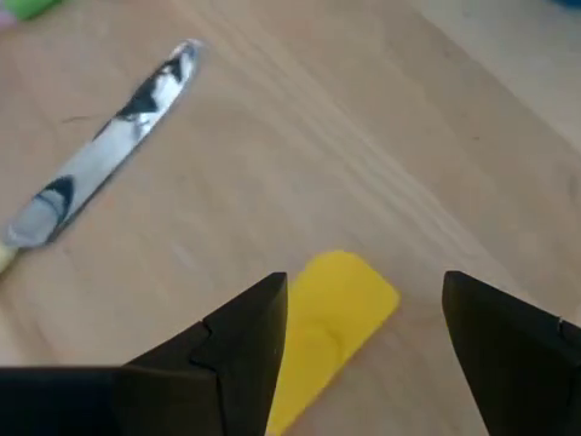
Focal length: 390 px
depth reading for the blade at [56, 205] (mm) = 150
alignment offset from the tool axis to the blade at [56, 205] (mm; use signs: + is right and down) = (-115, -8)
